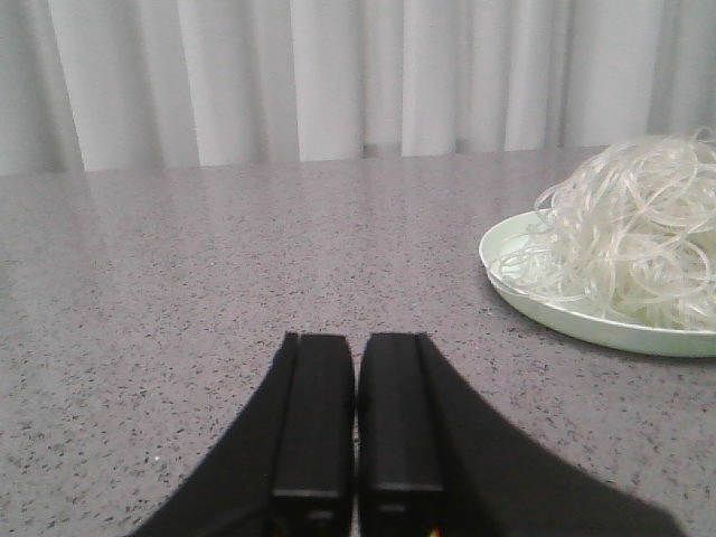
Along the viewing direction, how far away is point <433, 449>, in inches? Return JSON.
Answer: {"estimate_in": 3.2}
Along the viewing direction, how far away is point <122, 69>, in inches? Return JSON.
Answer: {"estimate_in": 26.7}
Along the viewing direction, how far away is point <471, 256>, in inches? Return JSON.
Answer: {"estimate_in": 15.7}
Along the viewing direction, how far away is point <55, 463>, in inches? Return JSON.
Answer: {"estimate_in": 9.0}
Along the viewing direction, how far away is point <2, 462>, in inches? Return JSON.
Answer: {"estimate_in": 9.1}
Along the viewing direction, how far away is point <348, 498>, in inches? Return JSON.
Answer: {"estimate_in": 2.8}
